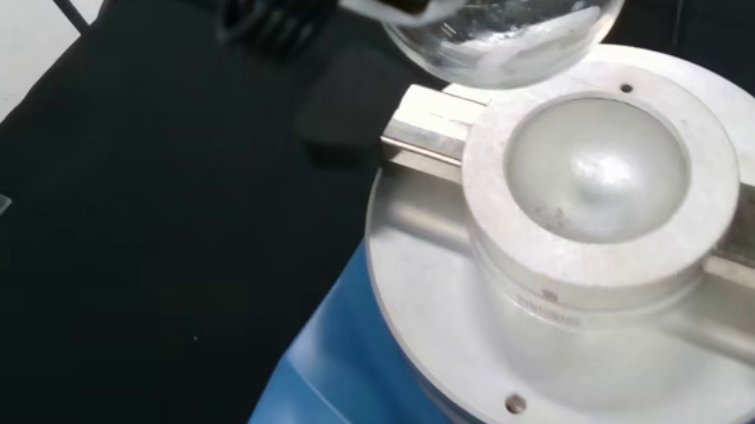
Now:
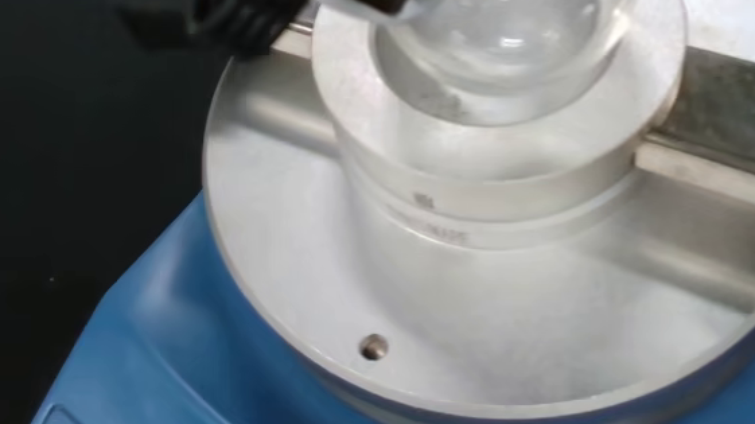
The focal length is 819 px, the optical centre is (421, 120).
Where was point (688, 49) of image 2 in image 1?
[740, 185]
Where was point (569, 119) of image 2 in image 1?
[658, 239]
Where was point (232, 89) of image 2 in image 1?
[382, 199]
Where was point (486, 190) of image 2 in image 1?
[600, 291]
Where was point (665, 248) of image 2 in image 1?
[724, 330]
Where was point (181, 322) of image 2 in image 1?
[343, 379]
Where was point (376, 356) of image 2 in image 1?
[516, 410]
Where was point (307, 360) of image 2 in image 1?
[463, 411]
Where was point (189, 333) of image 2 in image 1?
[351, 388]
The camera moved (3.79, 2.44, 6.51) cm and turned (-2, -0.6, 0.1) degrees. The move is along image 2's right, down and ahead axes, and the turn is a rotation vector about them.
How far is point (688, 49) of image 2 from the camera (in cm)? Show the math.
In image 1: (740, 185)
Lens distortion: small
Corrected for the turn = (740, 185) rotated by (2, 0.6, -0.1) degrees = (749, 156)
Shift in y = 156 − 49 = 107 px
Pixels from centre = 156 − 120 = 36 px
Depth = (focal length × move down − pixels from centre × move ahead) / shift = (819 × 2.44 − 36 × 6.51) / 107 = (1998.36 − 234.36) / 107 = 1764 / 107 = 16.5 cm
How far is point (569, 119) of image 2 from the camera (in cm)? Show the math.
In image 1: (658, 239)
Lens distortion: small
Corrected for the turn = (658, 239) rotated by (2, 0.6, -0.1) degrees = (666, 210)
Shift in x = 666 − 569 = 97 px
Pixels from centre = 666 − 421 = 245 px
Depth = (focal length × move right − pixels from centre × move ahead) / shift = (819 × 3.79 − 245 × 6.51) / 97 = (3104.01 − 1594.95) / 97 = 1509.06 / 97 = 15.6 cm
